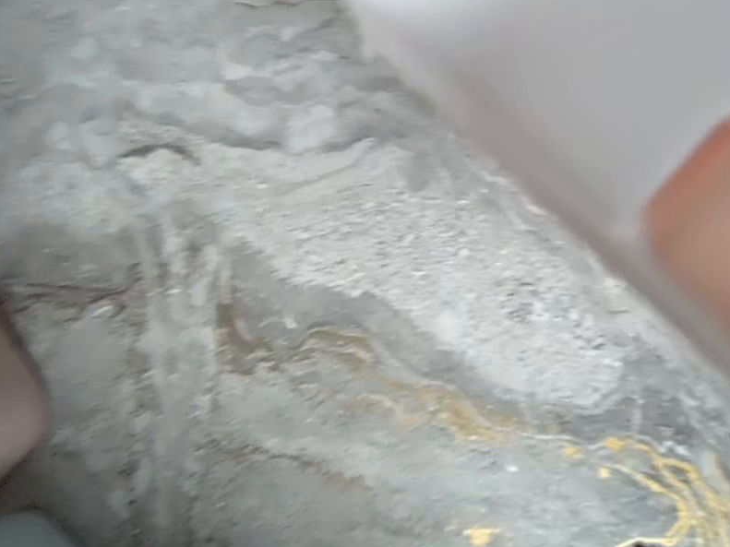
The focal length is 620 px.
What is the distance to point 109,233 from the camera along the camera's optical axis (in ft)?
0.933

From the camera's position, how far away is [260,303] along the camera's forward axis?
26.1 cm

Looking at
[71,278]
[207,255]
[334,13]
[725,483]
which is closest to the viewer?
[725,483]

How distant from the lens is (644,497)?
21.4 centimetres

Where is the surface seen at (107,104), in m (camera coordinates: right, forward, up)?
(-0.111, 0.282, 0.070)

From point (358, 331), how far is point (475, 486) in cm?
7.0

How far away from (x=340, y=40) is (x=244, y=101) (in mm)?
47

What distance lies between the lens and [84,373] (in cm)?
29.1

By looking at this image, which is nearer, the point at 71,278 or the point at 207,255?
the point at 207,255

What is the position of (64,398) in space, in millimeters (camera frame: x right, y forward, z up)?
(-131, 295, -50)

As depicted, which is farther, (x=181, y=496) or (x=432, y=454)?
(x=181, y=496)

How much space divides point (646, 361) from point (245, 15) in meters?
0.202

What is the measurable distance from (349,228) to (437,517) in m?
0.109

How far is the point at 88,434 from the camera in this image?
292mm

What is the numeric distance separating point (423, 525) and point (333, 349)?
72 millimetres

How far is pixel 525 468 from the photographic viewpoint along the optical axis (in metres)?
0.228

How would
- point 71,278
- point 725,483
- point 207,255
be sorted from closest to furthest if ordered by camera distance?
1. point 725,483
2. point 207,255
3. point 71,278

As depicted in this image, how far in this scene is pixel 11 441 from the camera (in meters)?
0.285

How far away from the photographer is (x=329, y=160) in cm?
24.8

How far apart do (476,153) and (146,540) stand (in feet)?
0.679

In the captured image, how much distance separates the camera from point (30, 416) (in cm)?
29.2

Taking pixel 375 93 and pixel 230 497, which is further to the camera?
pixel 230 497

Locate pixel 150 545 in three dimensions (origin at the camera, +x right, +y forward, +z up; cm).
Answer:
(-8.9, 28.3, -10.7)
